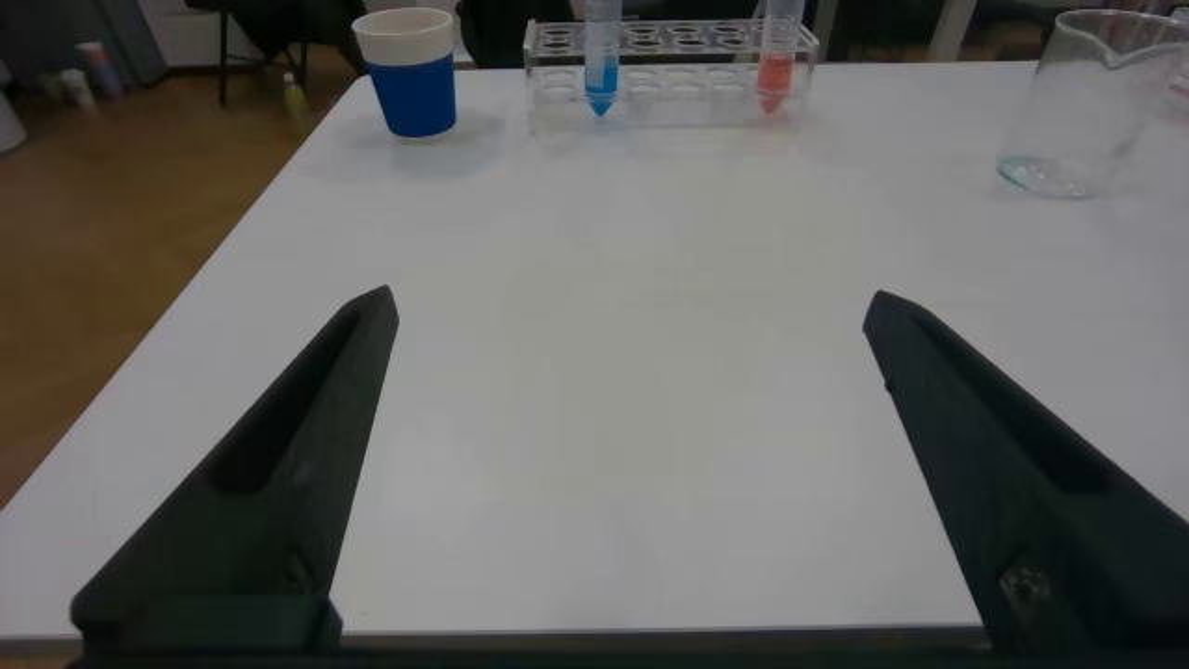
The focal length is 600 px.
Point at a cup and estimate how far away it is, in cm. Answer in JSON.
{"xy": [402, 36], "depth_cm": 44.0}
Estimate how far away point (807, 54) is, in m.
0.49
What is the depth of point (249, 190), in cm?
194.1
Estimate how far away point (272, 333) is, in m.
0.33
